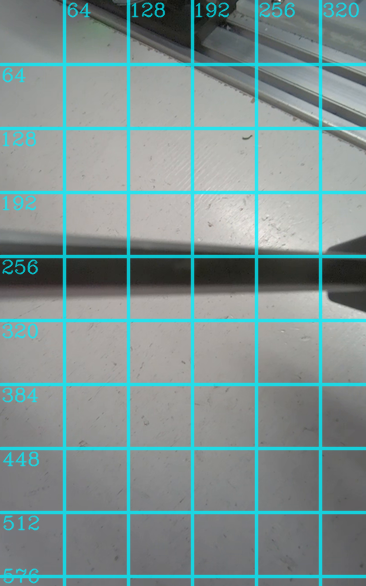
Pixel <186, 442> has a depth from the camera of 16.7 centimeters.
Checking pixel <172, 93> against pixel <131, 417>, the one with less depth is pixel <131, 417>.
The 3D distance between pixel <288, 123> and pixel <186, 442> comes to 22.1 centimeters.
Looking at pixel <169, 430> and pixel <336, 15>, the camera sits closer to pixel <169, 430>.
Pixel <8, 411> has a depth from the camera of 19.0 centimeters.
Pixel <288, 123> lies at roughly 21.4 centimeters from the camera.
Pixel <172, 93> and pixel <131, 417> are 24.7 centimeters apart.
